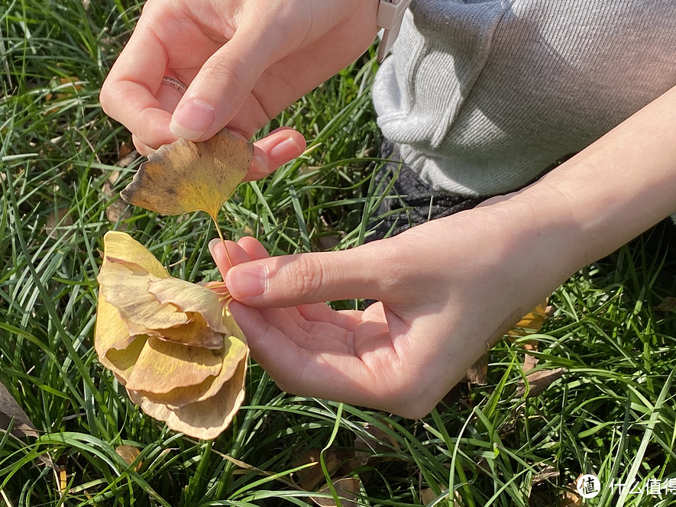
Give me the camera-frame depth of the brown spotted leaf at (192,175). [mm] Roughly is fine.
Looks like 366 mm.

